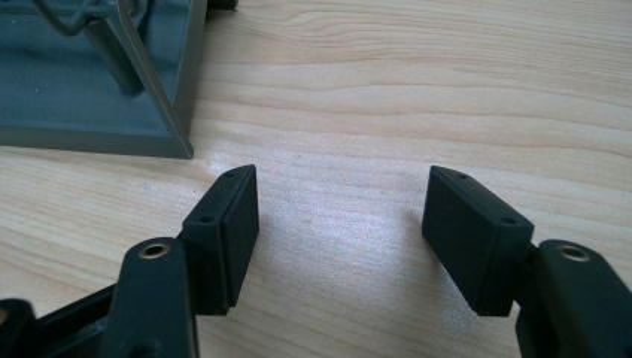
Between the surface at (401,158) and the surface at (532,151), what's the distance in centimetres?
5.1

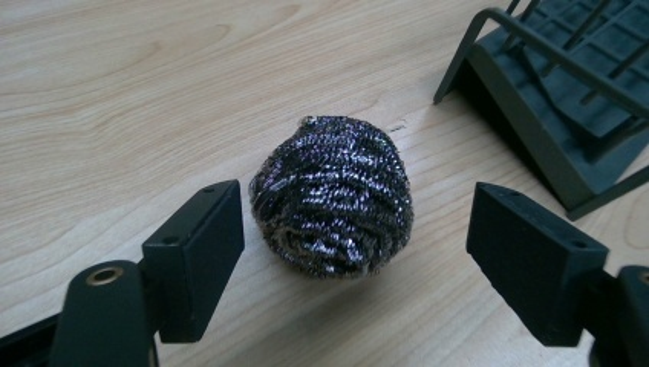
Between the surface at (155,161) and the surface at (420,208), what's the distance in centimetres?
12.7

